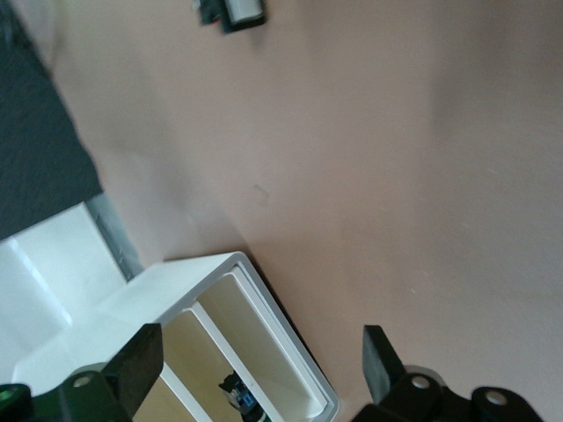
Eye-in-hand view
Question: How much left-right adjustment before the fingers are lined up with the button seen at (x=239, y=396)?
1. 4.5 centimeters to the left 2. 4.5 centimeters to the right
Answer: 1

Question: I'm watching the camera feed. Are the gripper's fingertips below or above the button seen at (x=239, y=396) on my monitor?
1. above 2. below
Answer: 1

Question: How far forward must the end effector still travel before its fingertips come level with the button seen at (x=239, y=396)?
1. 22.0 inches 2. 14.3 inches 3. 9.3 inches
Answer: 3

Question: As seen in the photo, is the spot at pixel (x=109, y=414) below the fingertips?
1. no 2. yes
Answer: 2

